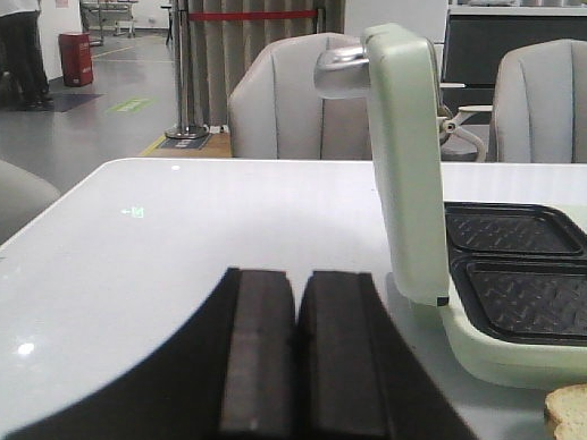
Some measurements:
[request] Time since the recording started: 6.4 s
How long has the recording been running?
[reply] The recording has been running for 6.4 seconds.
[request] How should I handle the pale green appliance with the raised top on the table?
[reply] Keep your fingers clear of the hinge and lower the raised top gently by its handle.
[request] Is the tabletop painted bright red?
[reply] No, it's white.
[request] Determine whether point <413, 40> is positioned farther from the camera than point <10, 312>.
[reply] No
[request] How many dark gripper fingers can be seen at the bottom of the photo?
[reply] Two.
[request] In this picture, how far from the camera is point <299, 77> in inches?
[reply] 58.1 inches
